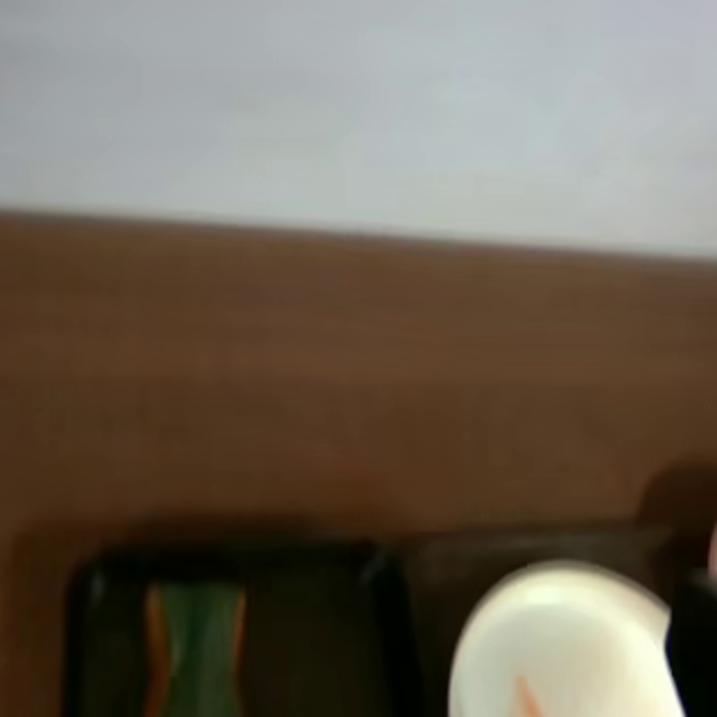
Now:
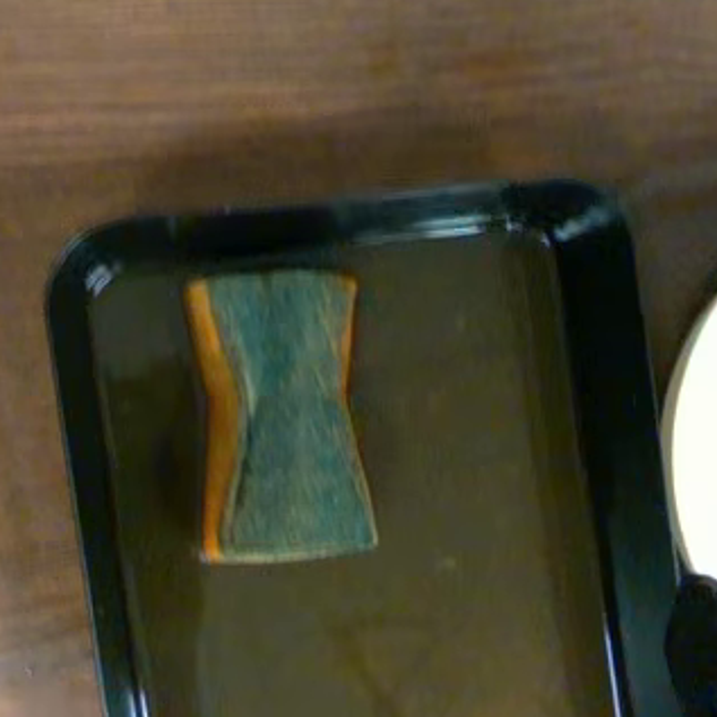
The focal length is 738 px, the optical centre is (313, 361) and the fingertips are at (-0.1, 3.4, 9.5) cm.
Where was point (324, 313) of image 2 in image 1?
[225, 611]
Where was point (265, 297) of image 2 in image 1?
[190, 598]
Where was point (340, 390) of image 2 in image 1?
[232, 662]
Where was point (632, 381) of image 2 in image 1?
[412, 670]
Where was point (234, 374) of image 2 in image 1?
[167, 645]
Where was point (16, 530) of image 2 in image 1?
out of view
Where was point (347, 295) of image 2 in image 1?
[240, 601]
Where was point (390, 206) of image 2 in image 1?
[266, 549]
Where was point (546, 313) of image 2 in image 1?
[365, 627]
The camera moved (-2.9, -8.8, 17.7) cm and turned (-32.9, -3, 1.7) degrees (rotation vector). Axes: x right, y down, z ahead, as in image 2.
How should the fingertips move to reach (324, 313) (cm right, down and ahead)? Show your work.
Match in image 1: (225, 611)
Lens distortion: small
Without the rotation = (225, 611) rotated by (32.9, 3, -1.7) degrees = (268, 176)
Disparity in y = 176 - 313 = -137 px
Pixels from centre = 176 - 361 = -185 px
Depth = (focal length * move down - pixels from centre * move ahead) / disparity = (738 * (-8.8) - (-185) * 17.7) / (-137) = (-6494.4 - (-3274.5)) / (-137) = -3219.9 / (-137) = 23.5 cm
Right of the camera = (x - centre x) * depth / focal length = (324 - 313) * 23.5 / 738 = 0.4 cm
Down from the camera = (y - centre y) * depth / focal length = (313 - 361) * 23.5 / 738 = -1.5 cm
Offset = (right, down, depth) - fingertips = (0.4, -1.5, 23.5) - (-0.1, 3.4, 9.5) = (0.5, -4.9, 14.0) cm
Between the fingers? no
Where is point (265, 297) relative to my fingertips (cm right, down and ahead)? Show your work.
Match in image 1: (190, 598)
Lens distortion: small
Without the rotation = (190, 598) rotated by (32.9, 3, -1.7) degrees = (233, 165)
Disparity in y = 165 - 297 = -132 px
Pixels from centre = 165 - 361 = -196 px
Depth = (focal length * move down - pixels from centre * move ahead) / disparity = (738 * (-8.8) - (-196) * 17.7) / (-132) = (-6494.4 - (-3469.2)) / (-132) = -3025.2 / (-132) = 22.9 cm
Right of the camera = (x - centre x) * depth / focal length = (265 - 313) * 22.9 / 738 = -1.5 cm
Down from the camera = (y - centre y) * depth / focal length = (297 - 361) * 22.9 / 738 = -2.0 cm
Offset = (right, down, depth) - fingertips = (-1.5, -2.0, 22.9) - (-0.1, 3.4, 9.5) = (-1.4, -5.4, 13.4) cm
Between the fingers? no
